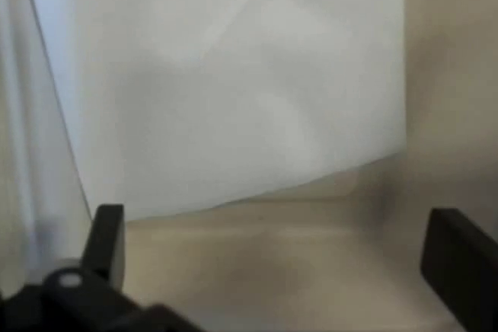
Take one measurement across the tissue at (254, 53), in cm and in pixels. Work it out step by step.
Real span ≈ 11.3 cm
Opposite edges: (48, 55), (403, 52)
Span in the image = √((403 - 48)² + (55 - 52)²) = 355 px
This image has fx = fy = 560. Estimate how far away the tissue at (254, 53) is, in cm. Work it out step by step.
Depth = focal length · real span / span in the image = 560 · 11.3 / 355 = 17.8 cm
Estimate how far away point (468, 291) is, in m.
0.136
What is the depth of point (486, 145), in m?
0.176
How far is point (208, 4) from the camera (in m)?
0.173
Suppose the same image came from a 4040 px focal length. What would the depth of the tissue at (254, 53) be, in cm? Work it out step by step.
Depth = focal length · real span / span in the image = 4040 · 11.3 / 355 = 128.6 cm
